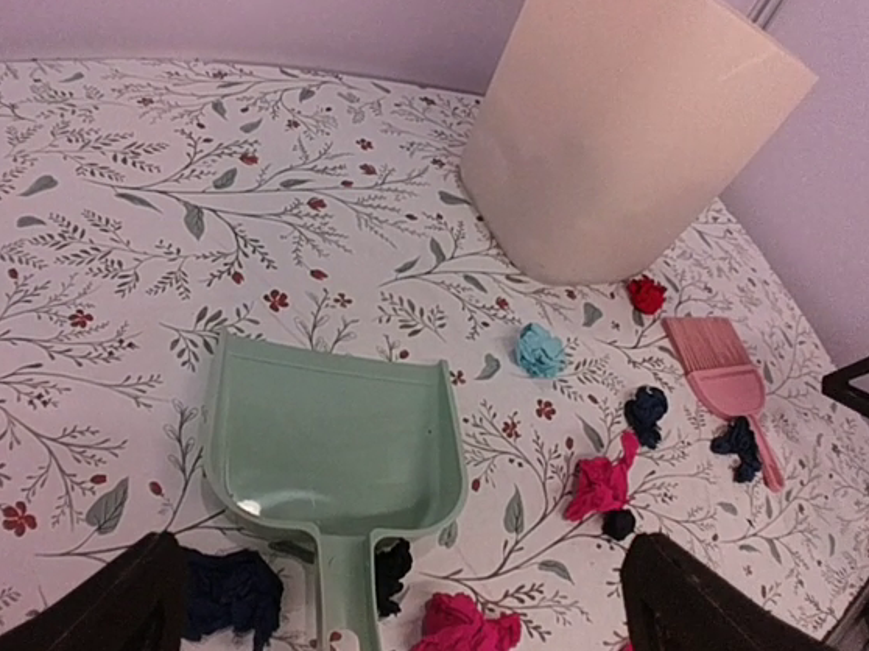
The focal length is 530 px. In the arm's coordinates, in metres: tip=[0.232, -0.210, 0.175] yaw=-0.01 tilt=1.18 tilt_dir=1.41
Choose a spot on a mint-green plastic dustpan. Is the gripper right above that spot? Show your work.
Mint-green plastic dustpan: at (334, 449)
Spot straight below the gripper: (279, 630)
Offset right in the image ≈ 0.020 m
Offset up in the image ≈ 0.103 m
Image right, in the arm's axes = (cos(yaw), sin(yaw)) = (cos(-0.01), sin(-0.01)) = (1.000, -0.010)
Image up, in the arm's axes = (-sin(yaw), cos(yaw)) = (0.010, 1.000)
Move = offset right × image right + offset up × image up = 0.020 × (1.000, -0.010) + 0.103 × (0.010, 1.000) = (0.021, 0.103) m
New position = tip + move = (0.232, -0.210) + (0.021, 0.103) = (0.253, -0.107) m
Distance to move = √(0.021² + 0.103²) = 0.105 m
Lined up (within 0.02 m)? 0.105 ≥ 0.02, so no
